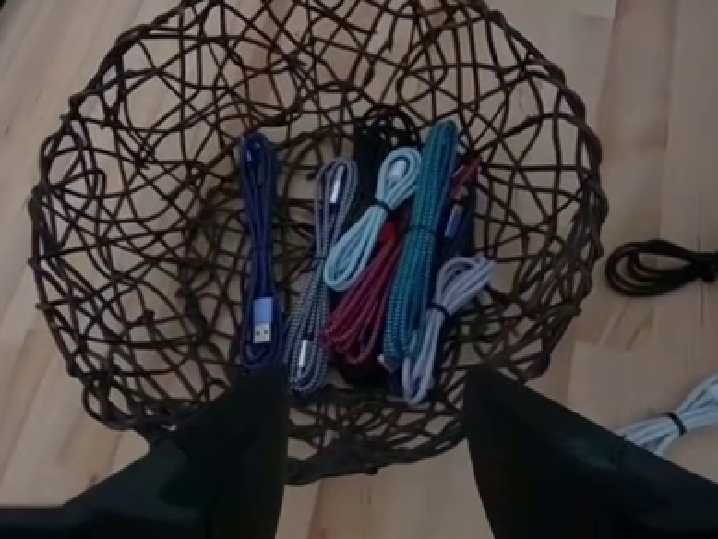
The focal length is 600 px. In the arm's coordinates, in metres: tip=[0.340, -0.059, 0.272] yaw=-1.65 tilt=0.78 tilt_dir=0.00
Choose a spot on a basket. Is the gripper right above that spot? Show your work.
Basket: at (257, 71)
Where the gripper would land: (387, 518)
Error right in the picture ~ -0.081 m
Error up in the picture ~ 0.295 m
Picture right, in the arm's axes = (cos(yaw), sin(yaw)) = (cos(-1.65), sin(-1.65)) = (-0.079, -0.997)
Picture up, in the arm's axes = (-sin(yaw), cos(yaw)) = (0.997, -0.079)
Move = error right * picture right + error up * picture up = -0.081 * (-0.079, -0.997) + 0.295 * (0.997, -0.079) = (0.301, 0.057) m
Goal = tip + move = (0.340, -0.059) + (0.301, 0.057) = (0.641, -0.002) m
Distance to move = sqrt(0.301**2 + 0.057**2) = 0.306 m
Lined up (within 0.02 m)? 0.306 >= 0.02, so no
